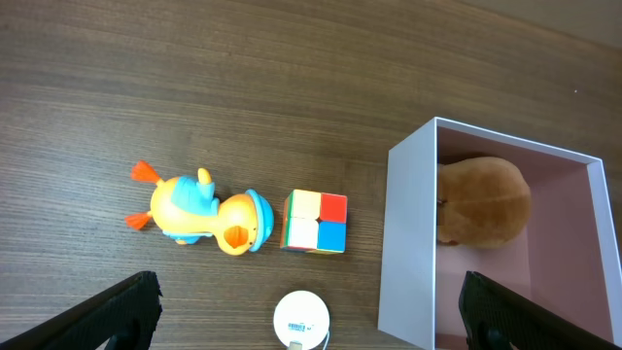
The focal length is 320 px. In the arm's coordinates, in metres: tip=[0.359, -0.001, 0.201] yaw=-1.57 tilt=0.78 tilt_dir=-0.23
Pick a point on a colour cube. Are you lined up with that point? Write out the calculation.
Colour cube: at (316, 210)
Where the gripper would land if lowered straight down: (259, 277)
Error right in the image ≈ 0.042 m
Error up in the image ≈ 0.057 m
Image right, in the arm's axes = (cos(yaw), sin(yaw)) = (cos(-1.57), sin(-1.57)) = (0.001, -1.000)
Image up, in the arm's axes = (-sin(yaw), cos(yaw)) = (1.000, 0.001)
Move = error right × image right + error up × image up = 0.042 × (0.001, -1.000) + 0.057 × (1.000, 0.001) = (0.057, -0.042) m
Target = tip + move = (0.359, -0.001) + (0.057, -0.042) = (0.416, -0.043) m
Length of the move = √(0.057² + (-0.042)²) = 0.071 m
Lined up (within 0.02 m)? 0.071 ≥ 0.02, so no
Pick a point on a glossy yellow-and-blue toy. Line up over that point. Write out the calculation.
Glossy yellow-and-blue toy: at (190, 215)
Where the gripper would land if lowered straight down: (259, 277)
Error right in the image ≈ -0.060 m
Error up in the image ≈ 0.048 m
Image right, in the arm's axes = (cos(yaw), sin(yaw)) = (cos(-1.57), sin(-1.57)) = (0.001, -1.000)
Image up, in the arm's axes = (-sin(yaw), cos(yaw)) = (1.000, 0.001)
Move = error right × image right + error up × image up = -0.060 × (0.001, -1.000) + 0.048 × (1.000, 0.001) = (0.048, 0.060) m
Target = tip + move = (0.359, -0.001) + (0.048, 0.060) = (0.407, 0.059) m
Length of the move = √(0.048² + 0.060²) = 0.077 m
Lined up before the move (within 0.02 m)? 0.077 ≥ 0.02, so no
